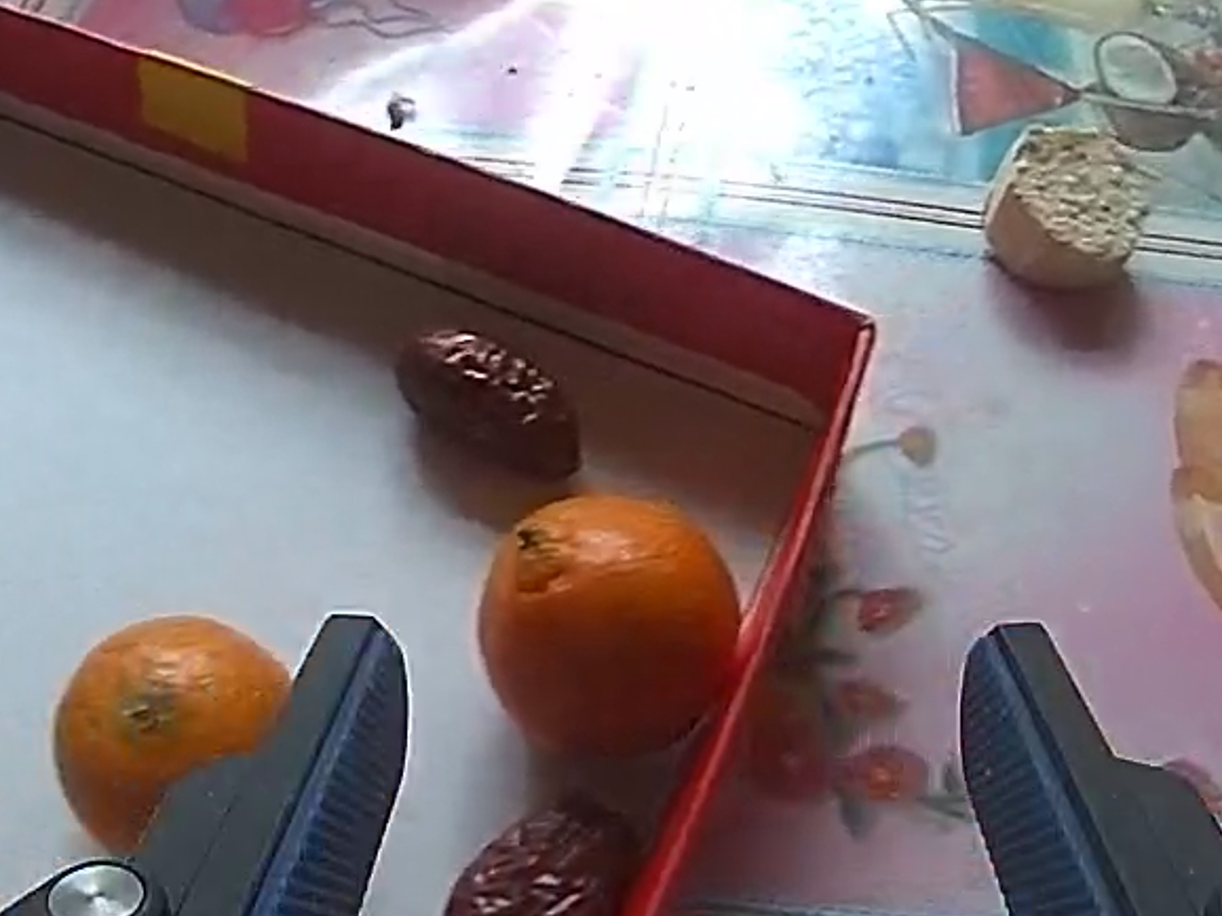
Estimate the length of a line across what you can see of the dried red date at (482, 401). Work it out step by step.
Actual size ≈ 3.2 cm
Edge pixels: (398, 353), (582, 458)
Size in the image = √((582 - 398)² + (458 - 353)²) = 212 px
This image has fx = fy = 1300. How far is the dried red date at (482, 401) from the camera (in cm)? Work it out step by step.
Depth = focal length × actual size / size in the image = 1300 × 3.2 / 212 = 19.6 cm
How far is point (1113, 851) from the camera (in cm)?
8.4
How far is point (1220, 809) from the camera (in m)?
0.172
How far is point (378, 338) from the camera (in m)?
0.213
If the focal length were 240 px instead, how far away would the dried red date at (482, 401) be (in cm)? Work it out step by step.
Depth = focal length × actual size / size in the image = 240 × 3.2 / 212 = 3.6 cm
